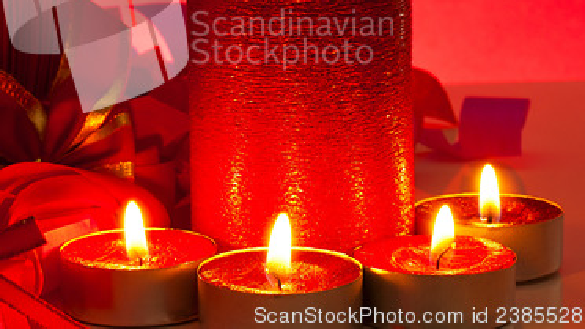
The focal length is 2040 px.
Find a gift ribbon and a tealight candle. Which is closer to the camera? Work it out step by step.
Gift ribbon: pixel (33, 123), depth ≈ 58.0 cm
Tealight candle: pixel (505, 224), depth ≈ 52.4 cm
Depths: 52.4 < 58.0
Closer to the camera: tealight candle
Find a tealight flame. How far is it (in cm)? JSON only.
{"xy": [279, 251], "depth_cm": 48.8}
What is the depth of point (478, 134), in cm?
65.8
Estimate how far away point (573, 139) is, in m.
0.681
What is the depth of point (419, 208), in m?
0.541
